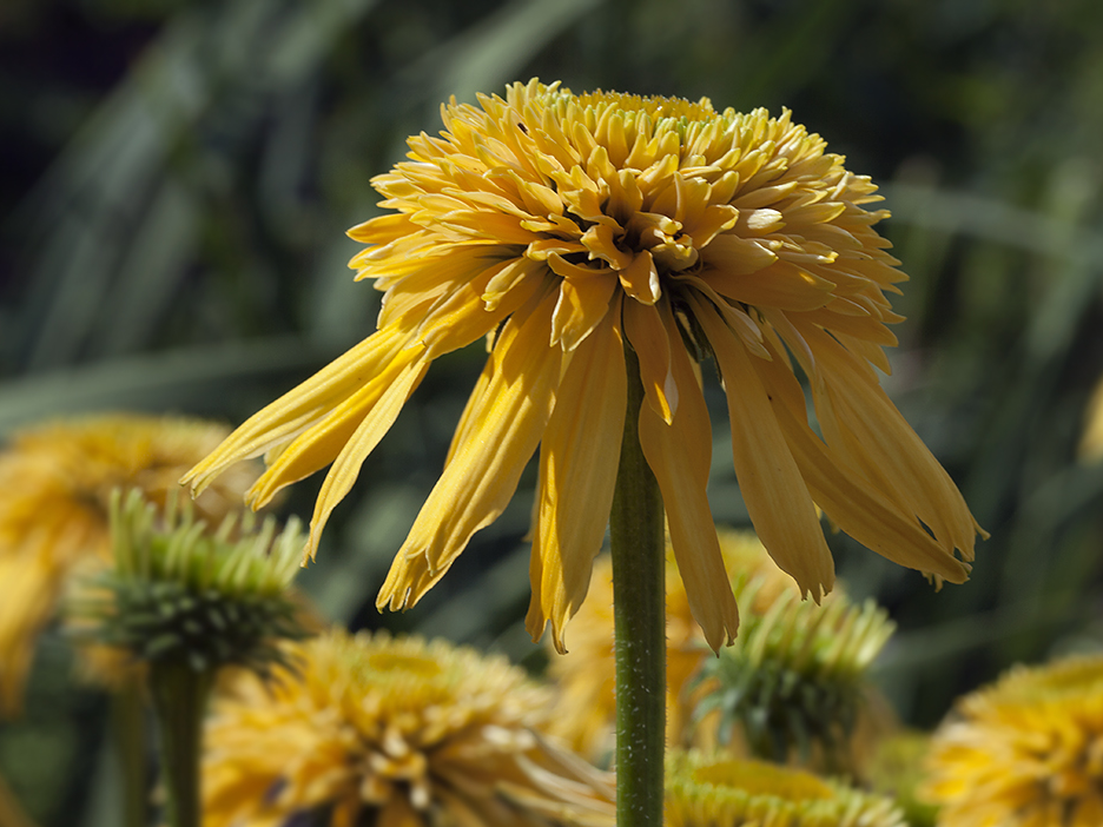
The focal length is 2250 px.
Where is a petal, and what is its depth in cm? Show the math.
Location: (579, 478)
Opposite edges: (554, 643), (615, 304)
Size in pixels = √((615 − 554)² + (643 − 304)²) = 344 px
True size ≈ 3.9 cm
Distance = focal length × true size / size in pixels = 2250 × 3.9 / 344 = 25.5 cm
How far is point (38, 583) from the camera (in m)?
0.440
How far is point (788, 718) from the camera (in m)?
0.347
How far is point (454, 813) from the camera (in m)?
0.340
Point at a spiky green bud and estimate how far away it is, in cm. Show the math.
Location: (196, 587)
Opposite edges: (100, 576), (296, 603)
Size in pixels = √((296 − 100)² + (603 − 576)²) = 198 px
True size ≈ 2.9 cm
Distance = focal length × true size / size in pixels = 2250 × 2.9 / 198 = 33.0 cm
